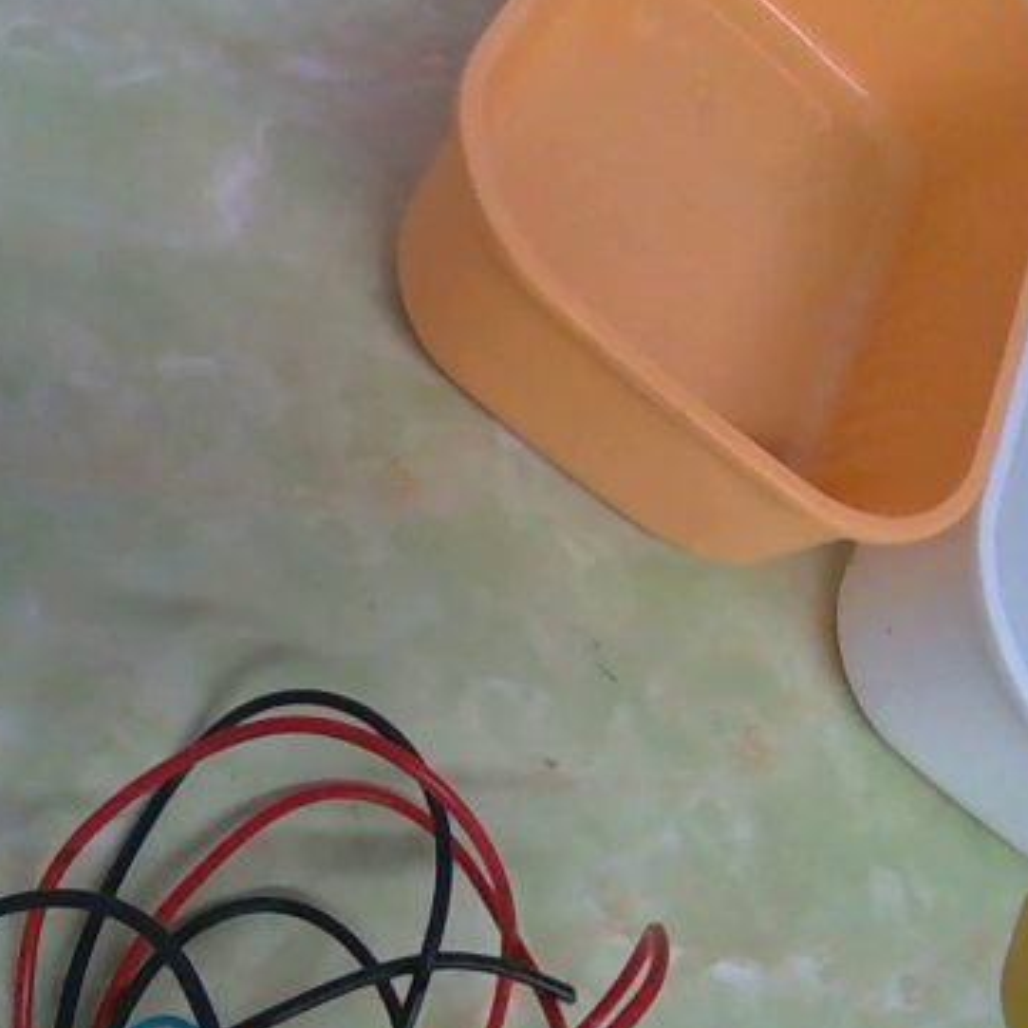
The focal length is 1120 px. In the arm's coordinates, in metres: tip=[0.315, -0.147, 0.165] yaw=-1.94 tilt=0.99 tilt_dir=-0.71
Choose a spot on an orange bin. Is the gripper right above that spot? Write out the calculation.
Orange bin: at (750, 214)
Going straight down, the gripper lands at: (135, 930)
Error right in the image ≈ 0.177 m
Error up in the image ≈ 0.227 m
Image right, in the arm's axes = (cos(yaw), sin(yaw)) = (cos(-1.94), sin(-1.94)) = (-0.361, -0.933)
Image up, in the arm's axes = (-sin(yaw), cos(yaw)) = (0.933, -0.361)
Move = error right × image right + error up × image up = 0.177 × (-0.361, -0.933) + 0.227 × (0.933, -0.361) = (0.148, -0.247) m
Goal = tip + move = (0.315, -0.147) + (0.148, -0.247) = (0.463, -0.394) m
Distance to move = √(0.148² + (-0.247)²) = 0.288 m
Lined up (within 0.02 m)? 0.288 ≥ 0.02, so no
